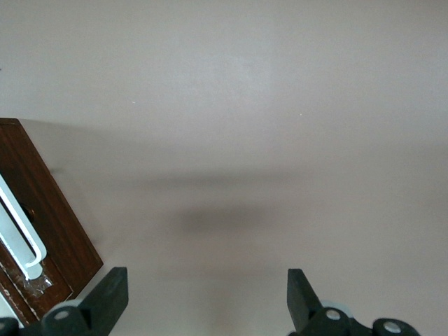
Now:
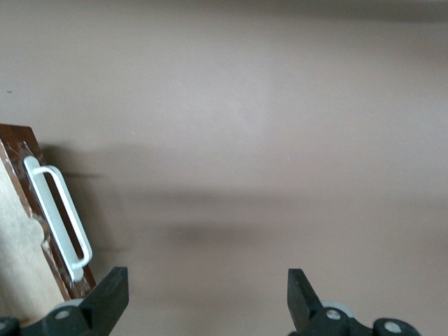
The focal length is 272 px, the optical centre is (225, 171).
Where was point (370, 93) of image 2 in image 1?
[389, 31]
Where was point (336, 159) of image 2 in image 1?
[353, 111]
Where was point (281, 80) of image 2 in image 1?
[286, 27]
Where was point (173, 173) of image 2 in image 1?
[179, 142]
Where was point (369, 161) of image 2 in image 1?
[390, 109]
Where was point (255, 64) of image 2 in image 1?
[256, 12]
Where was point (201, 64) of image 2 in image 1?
[197, 18]
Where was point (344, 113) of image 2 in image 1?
[360, 57]
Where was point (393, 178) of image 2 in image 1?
[416, 126]
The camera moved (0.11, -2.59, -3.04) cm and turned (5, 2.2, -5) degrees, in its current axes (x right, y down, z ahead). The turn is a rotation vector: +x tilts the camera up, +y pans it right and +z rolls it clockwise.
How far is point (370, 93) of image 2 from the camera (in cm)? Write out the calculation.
Match in image 1: (389, 31)
Lens distortion: small
Without the rotation = (389, 31) rotated by (-5, -2.2, 5) degrees = (379, 76)
Parallax in y = 76 - 93 = -17 px
Pixels from centre = 76 - 171 = -95 px
Depth = (focal length * move down - pixels from centre * move ahead) / parallax = (272 * (-2.59) - (-95) * (-3.04)) / (-17) = (-704.48 - 288.8) / (-17) = -993.28 / (-17) = 58.4 cm
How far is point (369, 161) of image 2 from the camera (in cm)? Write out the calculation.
Match in image 1: (390, 109)
Lens distortion: small
Without the rotation = (390, 109) rotated by (-5, -2.2, 5) degrees = (378, 148)
Parallax in y = 148 - 161 = -13 px
Pixels from centre = 148 - 171 = -23 px
Depth = (focal length * move down - pixels from centre * move ahead) / parallax = (272 * (-2.59) - (-23) * (-3.04)) / (-13) = (-704.48 - 69.92) / (-13) = -774.4 / (-13) = 59.6 cm
